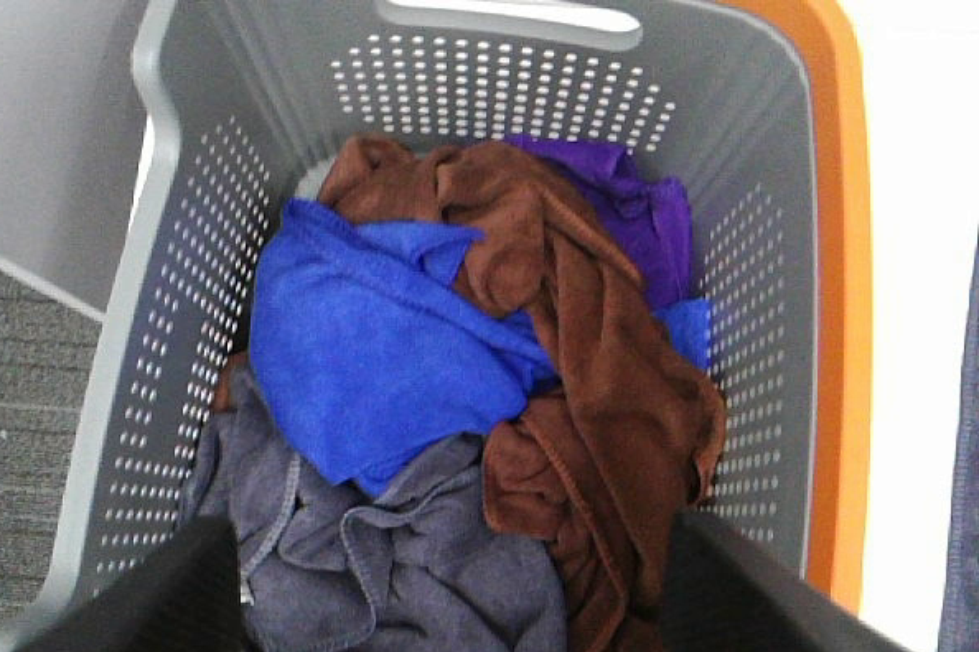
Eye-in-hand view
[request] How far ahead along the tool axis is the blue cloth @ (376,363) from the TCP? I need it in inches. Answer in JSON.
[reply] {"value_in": 10.6}
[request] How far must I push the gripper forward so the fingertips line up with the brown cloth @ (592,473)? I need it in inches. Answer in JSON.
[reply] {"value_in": 9.2}
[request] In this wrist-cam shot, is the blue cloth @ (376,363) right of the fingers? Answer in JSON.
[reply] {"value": false}
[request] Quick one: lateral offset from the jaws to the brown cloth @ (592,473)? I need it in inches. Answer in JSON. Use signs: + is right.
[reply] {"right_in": 2.8}
